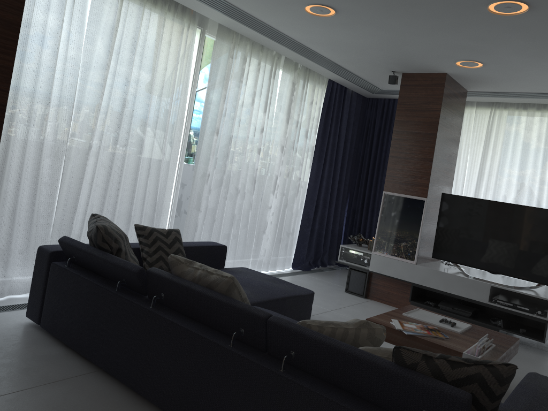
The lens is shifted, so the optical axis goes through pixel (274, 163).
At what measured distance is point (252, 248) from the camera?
5.47m

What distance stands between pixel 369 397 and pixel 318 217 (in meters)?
4.76

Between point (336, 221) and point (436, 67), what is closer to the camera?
point (436, 67)

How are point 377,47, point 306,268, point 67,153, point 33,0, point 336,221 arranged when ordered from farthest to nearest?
point 336,221 → point 306,268 → point 377,47 → point 67,153 → point 33,0

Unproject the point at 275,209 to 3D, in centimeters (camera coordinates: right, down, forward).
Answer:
(2, 56, 577)

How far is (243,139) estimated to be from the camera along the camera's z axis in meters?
5.12

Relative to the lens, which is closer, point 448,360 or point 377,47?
point 448,360

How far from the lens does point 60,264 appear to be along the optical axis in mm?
2903

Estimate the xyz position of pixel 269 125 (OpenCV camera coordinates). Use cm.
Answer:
(-5, -44, 546)

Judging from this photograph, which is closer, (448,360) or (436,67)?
(448,360)

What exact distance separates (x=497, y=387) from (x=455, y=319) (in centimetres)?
207

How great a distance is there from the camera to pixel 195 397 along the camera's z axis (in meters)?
2.08

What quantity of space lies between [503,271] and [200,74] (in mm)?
3576

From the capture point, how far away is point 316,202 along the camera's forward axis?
6.46m

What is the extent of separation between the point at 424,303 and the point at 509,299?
31.6 inches

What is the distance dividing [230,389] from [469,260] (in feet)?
11.7

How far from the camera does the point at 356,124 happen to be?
700cm

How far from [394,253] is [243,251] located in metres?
1.66

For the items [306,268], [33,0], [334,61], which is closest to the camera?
[33,0]

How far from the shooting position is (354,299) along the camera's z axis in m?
5.11

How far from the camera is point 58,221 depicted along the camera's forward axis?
12.0ft

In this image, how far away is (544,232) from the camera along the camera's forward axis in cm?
443

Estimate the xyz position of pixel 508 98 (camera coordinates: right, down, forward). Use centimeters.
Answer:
(282, -78, 568)
